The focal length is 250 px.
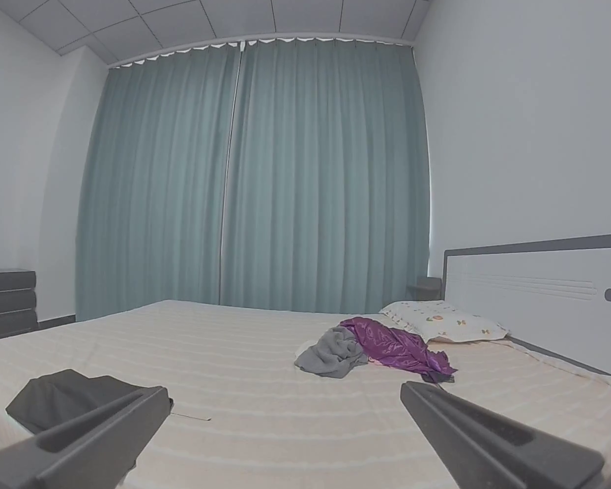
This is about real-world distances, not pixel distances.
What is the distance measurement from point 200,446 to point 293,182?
1.900 meters

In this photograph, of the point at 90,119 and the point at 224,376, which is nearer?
the point at 224,376

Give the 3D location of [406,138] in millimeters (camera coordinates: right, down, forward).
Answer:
(877, -909, 2065)

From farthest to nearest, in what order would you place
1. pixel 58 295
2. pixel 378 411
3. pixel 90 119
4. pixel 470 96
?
pixel 90 119
pixel 58 295
pixel 470 96
pixel 378 411

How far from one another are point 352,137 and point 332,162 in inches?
11.59

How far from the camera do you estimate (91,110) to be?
6.650ft

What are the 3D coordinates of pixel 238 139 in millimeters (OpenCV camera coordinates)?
(-557, -902, 2064)

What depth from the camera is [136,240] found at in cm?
201.2

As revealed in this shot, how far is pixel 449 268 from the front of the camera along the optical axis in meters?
1.614

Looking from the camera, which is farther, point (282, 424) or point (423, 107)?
point (423, 107)

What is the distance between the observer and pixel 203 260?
6.551 feet

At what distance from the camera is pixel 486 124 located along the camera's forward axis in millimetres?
1246

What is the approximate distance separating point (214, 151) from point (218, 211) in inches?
21.44

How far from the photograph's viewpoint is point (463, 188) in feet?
4.985

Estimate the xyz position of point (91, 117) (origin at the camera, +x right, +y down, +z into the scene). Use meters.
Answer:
(-2.269, -1.433, 2.040)

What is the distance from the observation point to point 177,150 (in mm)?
2074

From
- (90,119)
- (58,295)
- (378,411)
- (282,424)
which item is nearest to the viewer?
(282,424)

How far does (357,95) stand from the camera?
210.2 cm

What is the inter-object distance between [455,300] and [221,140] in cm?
217.0

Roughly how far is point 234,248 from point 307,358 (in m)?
1.432

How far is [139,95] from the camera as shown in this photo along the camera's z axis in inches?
83.96

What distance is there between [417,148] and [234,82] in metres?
1.738

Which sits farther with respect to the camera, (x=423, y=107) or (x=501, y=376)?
(x=423, y=107)
